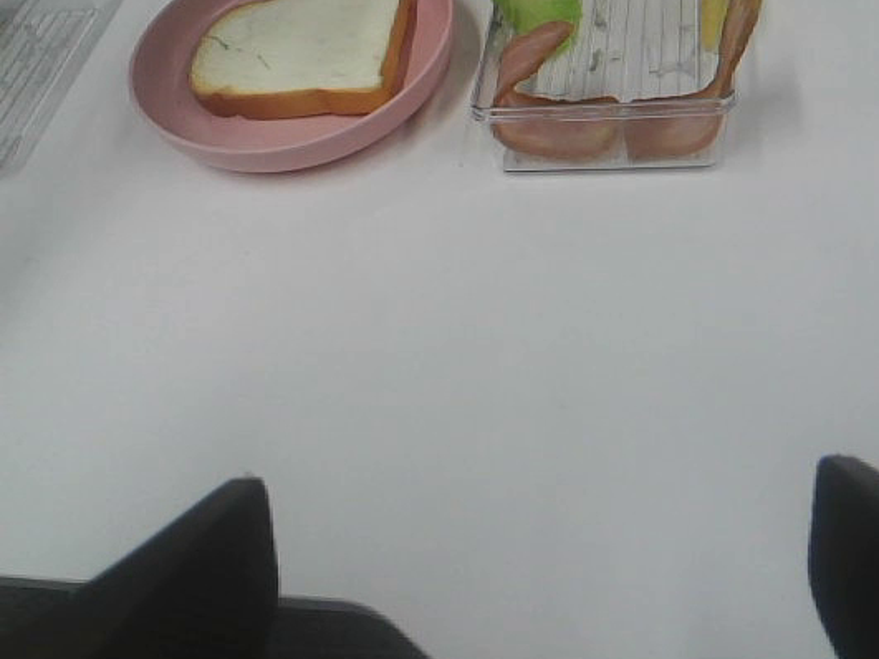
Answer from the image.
Query: Is the gripper going to be short of the ingredient tray at (638, 42) even after moving 0.59 m in the direction it points? Return a boolean.
Result: false
Query: The ingredient tray at (638, 42) right of the gripper? Return a boolean.
Result: true
